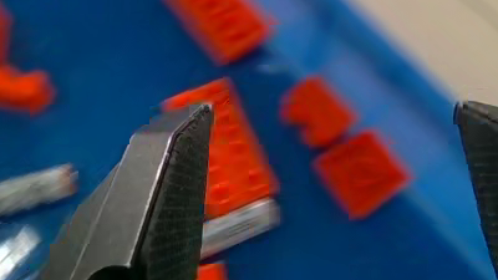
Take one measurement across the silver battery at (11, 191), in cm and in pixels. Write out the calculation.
Physical size ~ 1.4 cm
Opposite edges: (8, 179), (17, 211)
Apparent size = sqrt((17 - 8)**2 + (211 - 179)**2) = 33 px
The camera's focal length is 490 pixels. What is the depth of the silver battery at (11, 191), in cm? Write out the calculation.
Depth = focal length * physical size / apparent size = 490 * 1.4 / 33 = 20.8 cm
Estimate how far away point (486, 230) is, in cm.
8.9
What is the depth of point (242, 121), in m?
0.220
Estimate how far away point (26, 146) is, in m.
0.216
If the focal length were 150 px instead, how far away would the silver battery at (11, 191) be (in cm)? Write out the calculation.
Depth = focal length * physical size / apparent size = 150 * 1.4 / 33 = 6.4 cm
